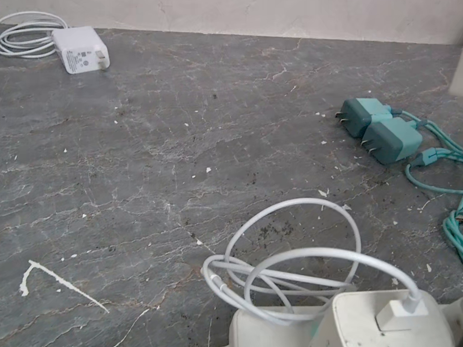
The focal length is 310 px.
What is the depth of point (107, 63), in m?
0.378
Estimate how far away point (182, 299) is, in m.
0.210
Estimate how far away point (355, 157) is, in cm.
33.5
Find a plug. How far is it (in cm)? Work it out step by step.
Position in the image: (392, 140)
Edges: (371, 122), (408, 156)
Size in pixels = √((408 - 371)² + (156 - 122)²) = 50 px
Real size ≈ 5.1 cm
Distance = focal length × real size / size in pixels = 310 × 5.1 / 50 = 31.6 cm
